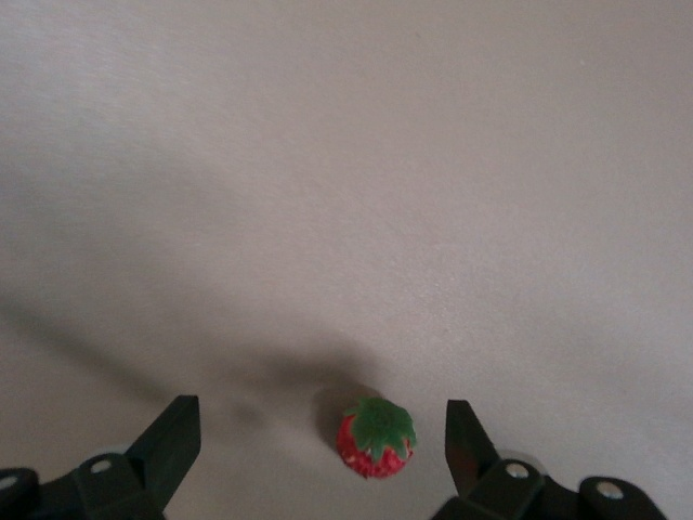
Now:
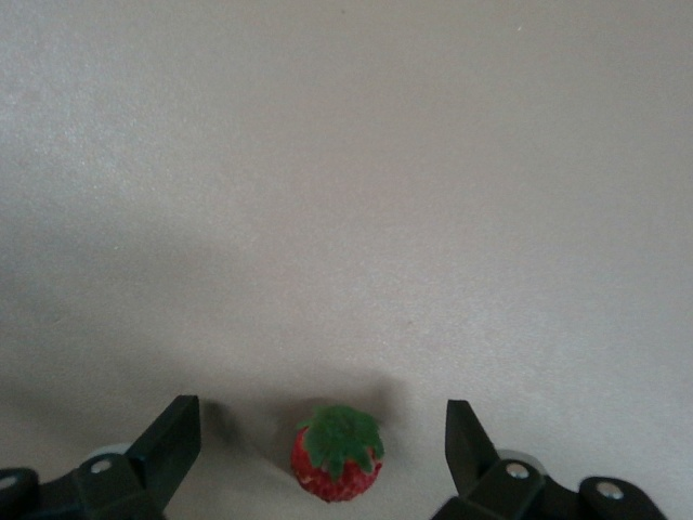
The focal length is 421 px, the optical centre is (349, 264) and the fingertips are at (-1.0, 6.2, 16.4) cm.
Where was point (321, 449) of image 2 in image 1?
[366, 436]
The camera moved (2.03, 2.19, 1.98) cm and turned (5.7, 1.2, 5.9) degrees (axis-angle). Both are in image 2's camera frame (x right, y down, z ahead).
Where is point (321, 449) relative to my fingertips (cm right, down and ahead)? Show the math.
In image 1: (366, 436)
Lens distortion: small
Without the rotation = (366, 436) rotated by (-5.7, -1.2, -5.9) degrees = (378, 484)
Disparity in x = 378 - 321 = 57 px
Pixels from centre = 378 - 349 = 29 px
Depth = (focal length × move right - pixels from centre × move ahead) / disparity = (421 × 2.03 - 29 × 1.98) / 57 = (854.63 - 57.42) / 57 = 797.21 / 57 = 14.0 cm
Right of the camera = (x - centre x) × depth / focal length = (321 - 349) × 14.0 / 421 = -0.9 cm
Down from the camera = (y - centre y) × depth / focal length = (449 - 264) × 14.0 / 421 = 6.2 cm
Offset = (right, down, depth) - fingertips = (-0.9, 6.2, 14.0) - (-1.0, 6.2, 16.4) = (0.1, 0.0, -2.4) cm
Would the fingertips close on that exact spot? yes
